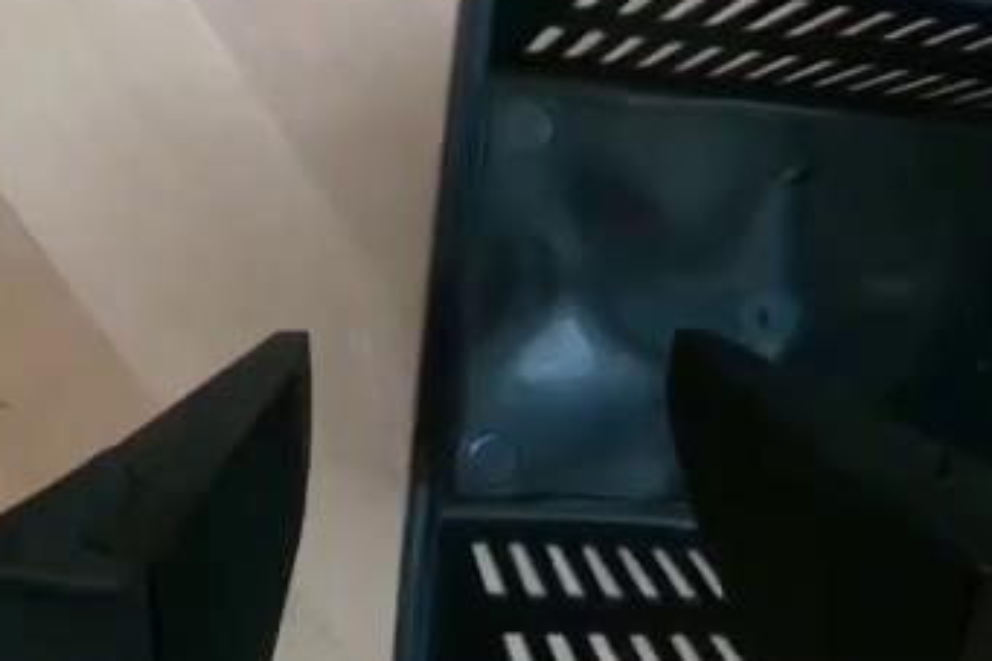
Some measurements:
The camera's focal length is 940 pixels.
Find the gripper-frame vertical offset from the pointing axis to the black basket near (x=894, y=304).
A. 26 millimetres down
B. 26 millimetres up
A
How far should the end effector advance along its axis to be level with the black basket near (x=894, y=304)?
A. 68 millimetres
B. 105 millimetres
A
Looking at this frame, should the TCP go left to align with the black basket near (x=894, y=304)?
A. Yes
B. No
B
